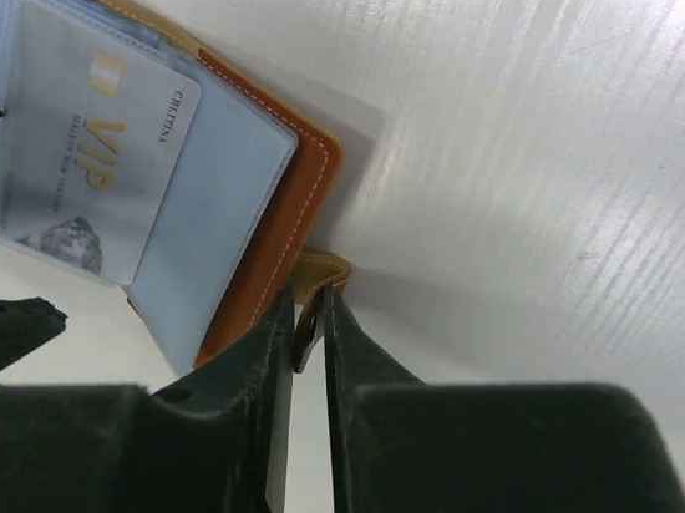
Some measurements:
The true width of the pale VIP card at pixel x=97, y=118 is 0.05 meters.
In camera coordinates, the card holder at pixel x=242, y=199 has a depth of 0.14 meters.
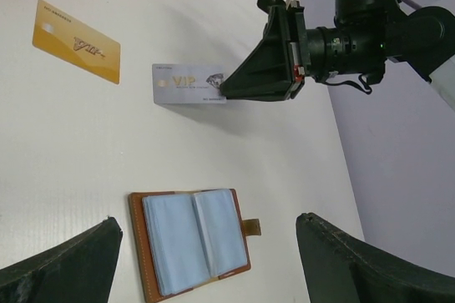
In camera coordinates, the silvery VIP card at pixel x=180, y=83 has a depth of 0.40 meters.
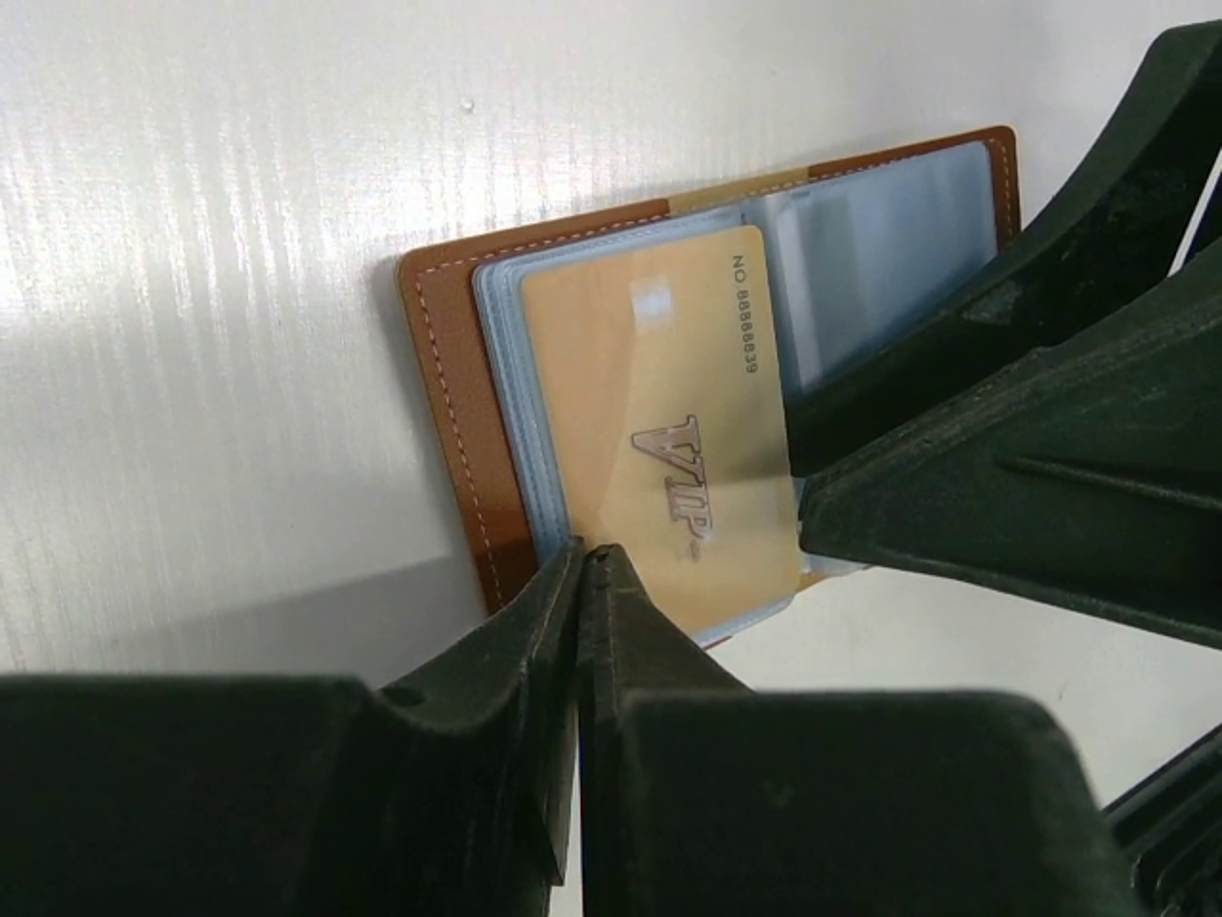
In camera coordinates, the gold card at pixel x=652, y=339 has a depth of 0.15 meters.
